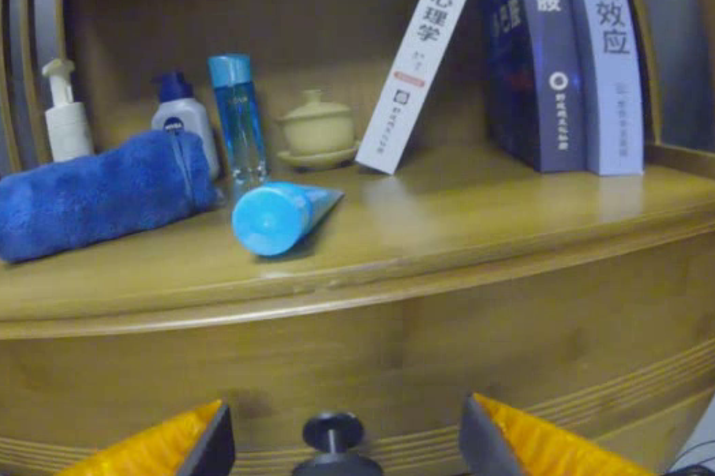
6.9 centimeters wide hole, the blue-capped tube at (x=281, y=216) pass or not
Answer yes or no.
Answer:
Yes
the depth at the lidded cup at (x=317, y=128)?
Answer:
39.0 centimeters
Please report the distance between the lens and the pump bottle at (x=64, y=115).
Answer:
37.2 centimeters
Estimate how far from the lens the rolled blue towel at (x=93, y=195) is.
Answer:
25.1 centimeters
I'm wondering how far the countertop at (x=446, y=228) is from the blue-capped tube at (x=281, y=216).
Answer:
7.8 centimeters
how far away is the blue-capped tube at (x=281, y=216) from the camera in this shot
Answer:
18.3 centimeters
